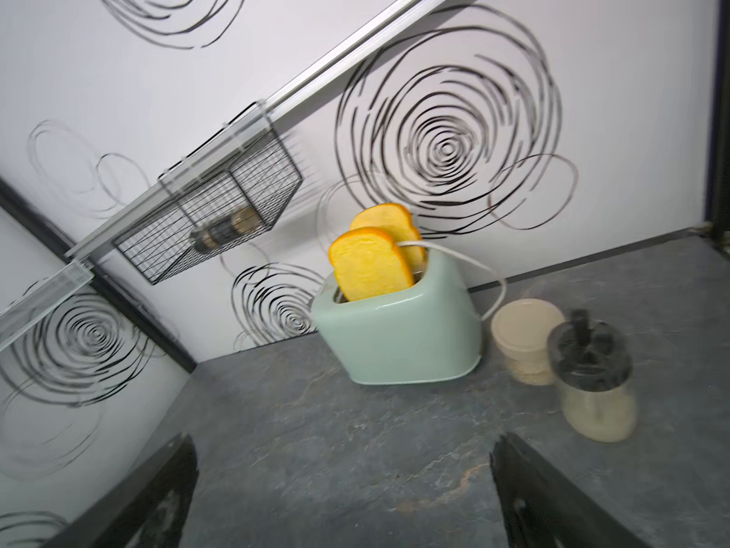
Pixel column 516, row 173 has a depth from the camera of 480 millimeters.
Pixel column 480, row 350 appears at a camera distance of 452 millimeters.
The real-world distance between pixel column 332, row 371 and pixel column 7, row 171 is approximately 846 millimeters.
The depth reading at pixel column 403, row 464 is 407 millimeters.
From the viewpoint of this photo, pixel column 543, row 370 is 369 millimeters away.
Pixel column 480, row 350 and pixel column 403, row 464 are 181 millimeters apart.
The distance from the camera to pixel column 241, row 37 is 422 millimeters.
